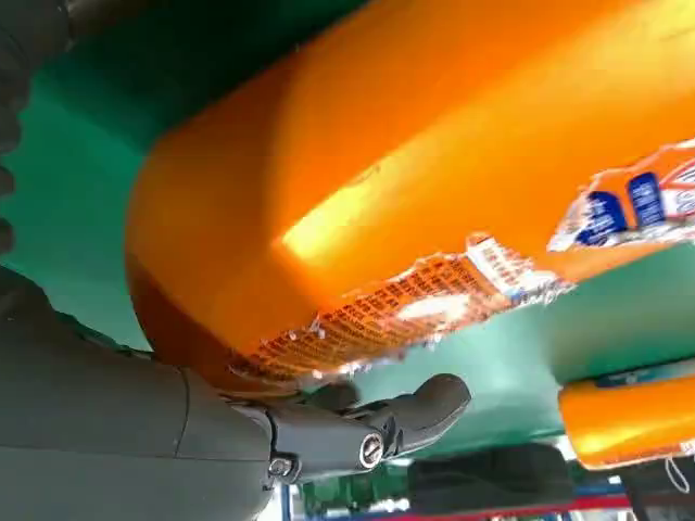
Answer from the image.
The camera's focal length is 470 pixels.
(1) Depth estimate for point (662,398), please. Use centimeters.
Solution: Roughly 25.2cm from the viewpoint.
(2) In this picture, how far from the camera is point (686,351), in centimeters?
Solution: The camera is 25.2cm from point (686,351).
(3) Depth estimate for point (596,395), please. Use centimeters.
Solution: I'd say 27.1cm.
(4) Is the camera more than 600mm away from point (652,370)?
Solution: no
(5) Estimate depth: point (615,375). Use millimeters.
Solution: 274mm, roughly.
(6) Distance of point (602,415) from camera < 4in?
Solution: no
